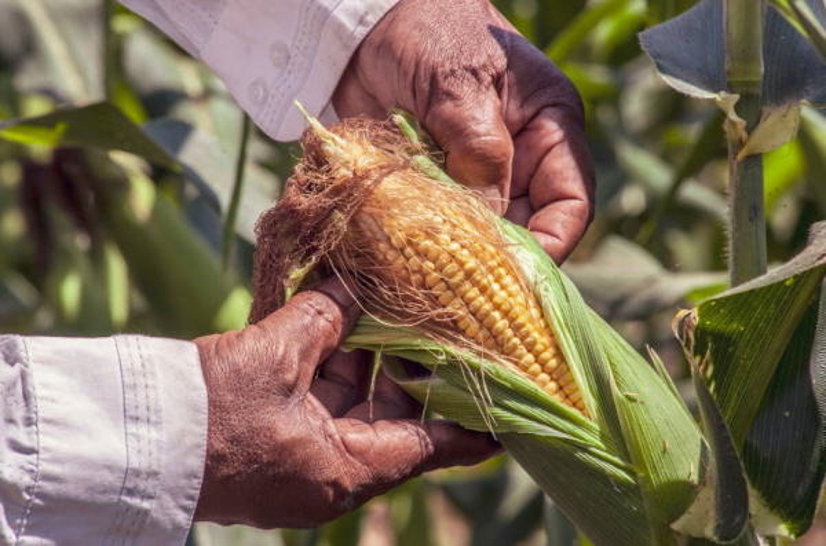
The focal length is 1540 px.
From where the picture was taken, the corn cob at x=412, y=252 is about 0.657 meters away.
